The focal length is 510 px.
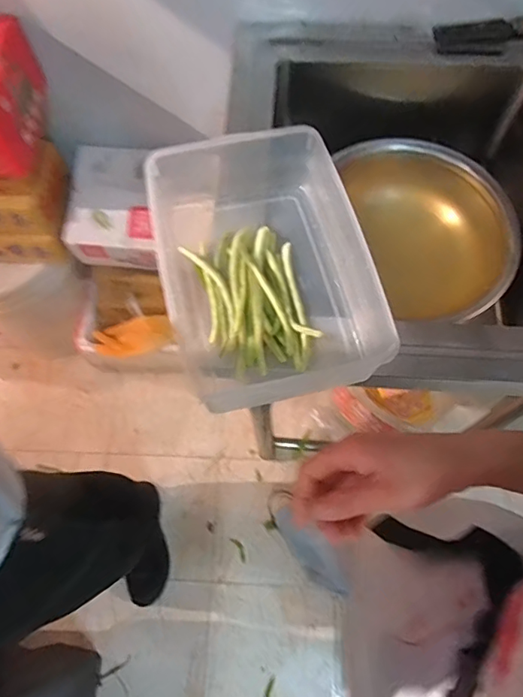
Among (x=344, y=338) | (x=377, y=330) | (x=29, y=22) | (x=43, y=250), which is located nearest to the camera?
(x=377, y=330)

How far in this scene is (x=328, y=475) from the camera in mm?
363

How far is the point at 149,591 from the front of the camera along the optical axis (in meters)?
1.242

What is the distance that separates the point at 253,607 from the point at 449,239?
3.114 feet

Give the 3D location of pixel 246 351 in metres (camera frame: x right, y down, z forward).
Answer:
(-0.018, 0.003, 0.603)

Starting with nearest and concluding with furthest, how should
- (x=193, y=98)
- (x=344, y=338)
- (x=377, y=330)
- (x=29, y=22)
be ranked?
(x=377, y=330) → (x=344, y=338) → (x=29, y=22) → (x=193, y=98)

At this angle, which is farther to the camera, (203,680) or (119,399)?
(119,399)

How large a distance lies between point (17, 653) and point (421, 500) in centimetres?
118.8

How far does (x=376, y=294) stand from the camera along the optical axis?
1.786ft

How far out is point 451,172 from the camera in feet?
2.786

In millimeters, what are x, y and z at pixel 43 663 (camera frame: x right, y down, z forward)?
(-492, 713, 1151)

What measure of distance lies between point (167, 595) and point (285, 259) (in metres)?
0.964

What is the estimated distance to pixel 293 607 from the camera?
1216mm

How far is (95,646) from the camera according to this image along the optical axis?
121.1cm

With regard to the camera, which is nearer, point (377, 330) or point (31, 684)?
point (377, 330)

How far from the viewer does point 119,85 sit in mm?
947

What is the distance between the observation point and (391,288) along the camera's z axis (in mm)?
915

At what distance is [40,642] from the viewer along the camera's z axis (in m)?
1.164

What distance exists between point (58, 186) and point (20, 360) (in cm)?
64.1

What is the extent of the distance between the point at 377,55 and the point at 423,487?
77.1 centimetres

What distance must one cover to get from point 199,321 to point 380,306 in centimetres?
22.8

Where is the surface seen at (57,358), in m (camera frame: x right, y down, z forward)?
(-0.592, 0.029, 1.476)

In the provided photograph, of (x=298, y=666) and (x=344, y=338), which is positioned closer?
(x=344, y=338)
